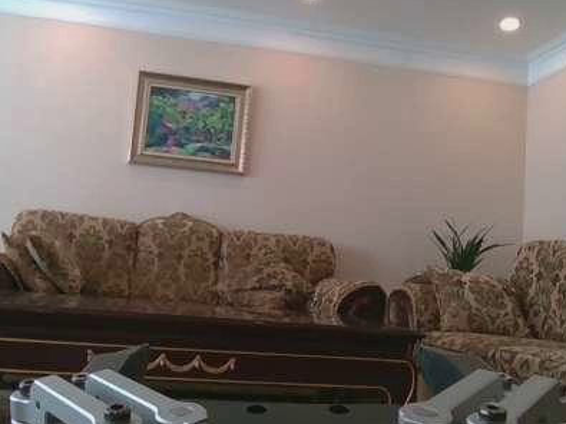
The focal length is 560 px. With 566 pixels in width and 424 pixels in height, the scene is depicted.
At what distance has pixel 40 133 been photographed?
12.017 ft

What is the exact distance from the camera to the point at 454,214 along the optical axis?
13.859ft

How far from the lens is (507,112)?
14.566 feet

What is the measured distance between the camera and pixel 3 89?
364.2cm

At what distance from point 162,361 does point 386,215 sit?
269.3 centimetres

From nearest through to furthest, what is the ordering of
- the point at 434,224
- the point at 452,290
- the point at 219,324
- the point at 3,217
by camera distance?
the point at 219,324 < the point at 452,290 < the point at 3,217 < the point at 434,224

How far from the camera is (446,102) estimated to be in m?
4.33

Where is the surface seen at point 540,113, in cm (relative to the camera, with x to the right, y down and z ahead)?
(193.3, -73.6, 430.9)

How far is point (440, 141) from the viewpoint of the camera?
427.6cm

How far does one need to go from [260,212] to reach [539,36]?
2.38 m

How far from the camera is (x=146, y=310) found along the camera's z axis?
5.734ft

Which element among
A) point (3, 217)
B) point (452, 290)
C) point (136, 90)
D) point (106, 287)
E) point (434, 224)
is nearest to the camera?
point (452, 290)

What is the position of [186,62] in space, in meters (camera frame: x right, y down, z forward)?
(-0.676, -1.049, 3.932)

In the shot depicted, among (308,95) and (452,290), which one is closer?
(452,290)

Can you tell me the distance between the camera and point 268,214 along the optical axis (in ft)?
12.89

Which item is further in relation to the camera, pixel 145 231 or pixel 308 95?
pixel 308 95

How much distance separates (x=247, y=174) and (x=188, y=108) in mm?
611

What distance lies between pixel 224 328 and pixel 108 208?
224.5 centimetres

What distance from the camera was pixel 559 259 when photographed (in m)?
2.74

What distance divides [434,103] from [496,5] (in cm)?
82.6

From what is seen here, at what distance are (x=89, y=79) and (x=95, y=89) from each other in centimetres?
7.9

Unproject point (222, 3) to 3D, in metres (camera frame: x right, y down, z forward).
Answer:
(-0.419, -1.440, 3.890)
